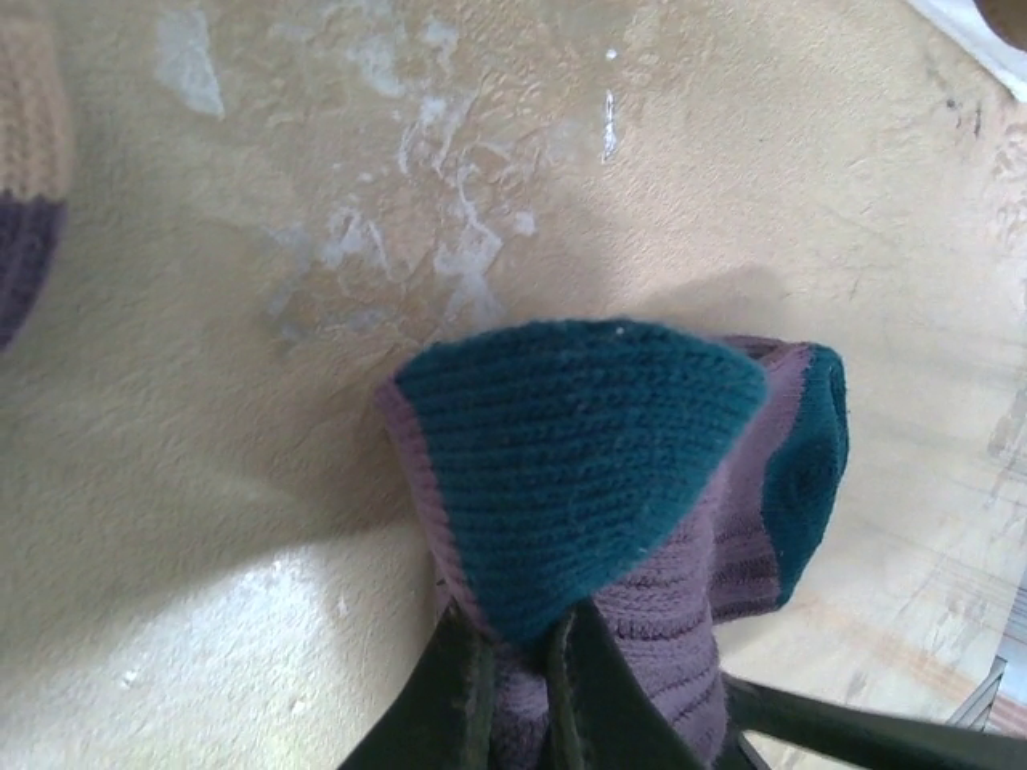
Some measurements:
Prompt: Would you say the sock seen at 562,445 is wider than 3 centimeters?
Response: yes

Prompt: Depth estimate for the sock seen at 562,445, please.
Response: Looks like 8.3 centimeters.

